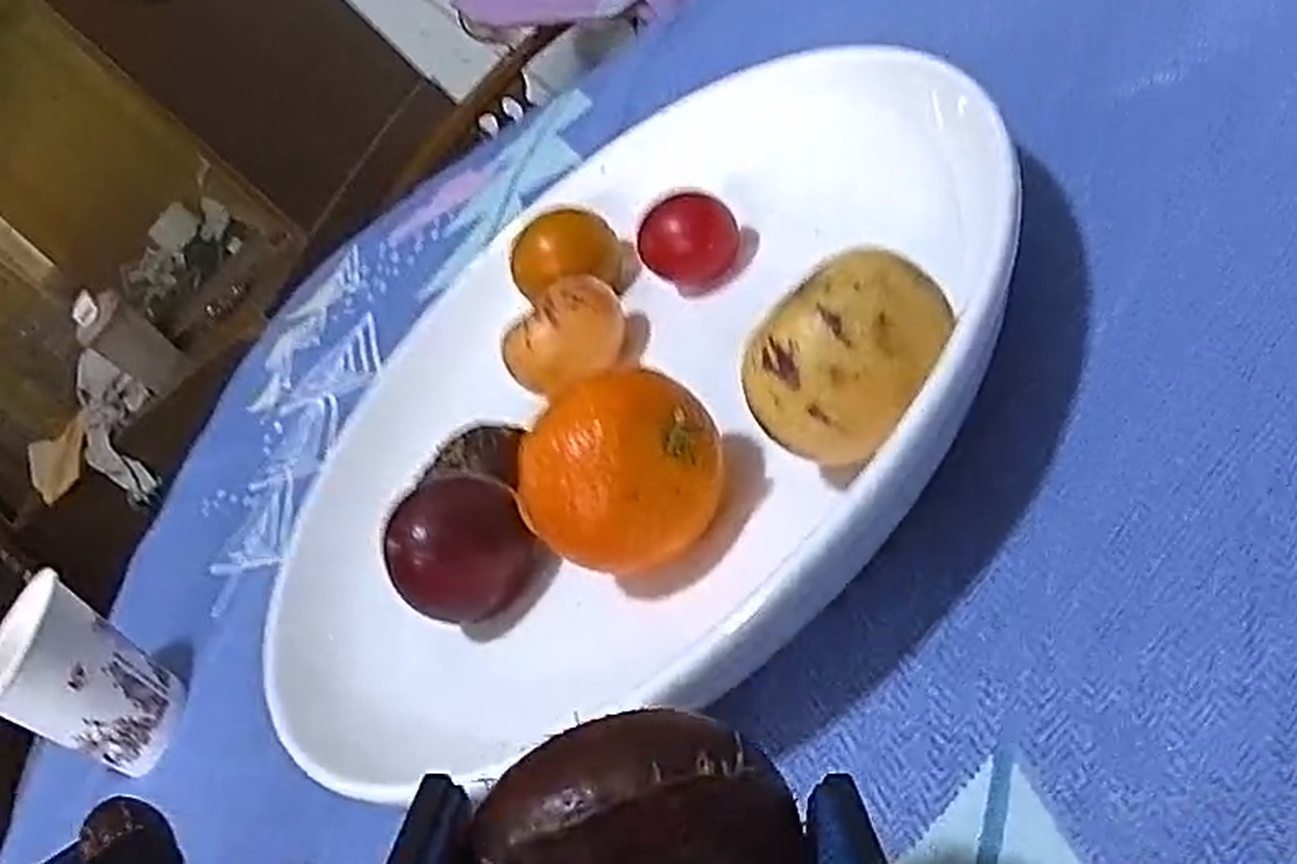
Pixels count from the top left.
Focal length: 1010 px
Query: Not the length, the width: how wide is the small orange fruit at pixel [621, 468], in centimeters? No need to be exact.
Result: 4 cm.
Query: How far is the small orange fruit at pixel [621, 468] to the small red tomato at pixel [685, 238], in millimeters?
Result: 110 mm.
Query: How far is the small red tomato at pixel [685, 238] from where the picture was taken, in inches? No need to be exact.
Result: 11 in.
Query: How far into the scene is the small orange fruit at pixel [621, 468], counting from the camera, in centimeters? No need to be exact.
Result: 21 cm.
